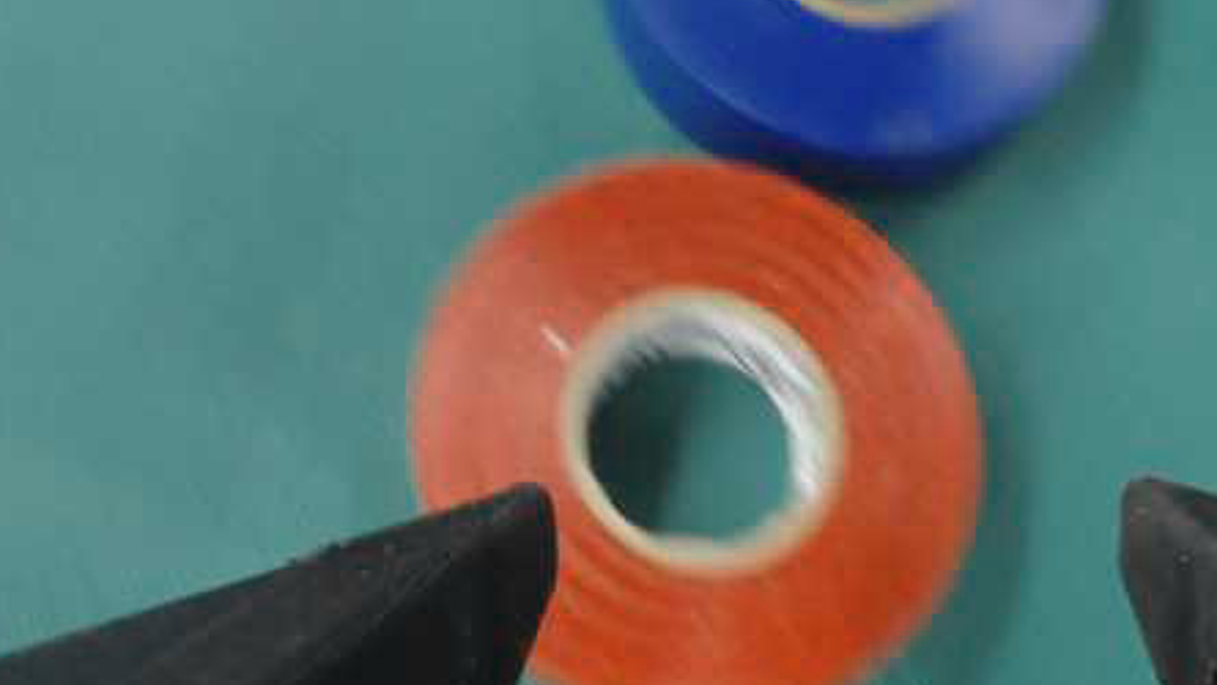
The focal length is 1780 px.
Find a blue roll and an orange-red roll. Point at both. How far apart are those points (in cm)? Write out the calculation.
Blue roll: pixel (779, 75), depth ~ 24.6 cm
Orange-red roll: pixel (683, 258), depth ~ 23.6 cm
Difference in the image plane ~ 2.9 cm
Depth difference = 24.6 - 23.6 = 1.0 cm
Total distance = sqrt(difference in the image plane**2 + depth difference**2) = sqrt(2.9**2 + 1.0**2) = 3.1 cm
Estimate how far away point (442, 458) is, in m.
0.224
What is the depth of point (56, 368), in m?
0.236
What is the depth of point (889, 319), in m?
0.240
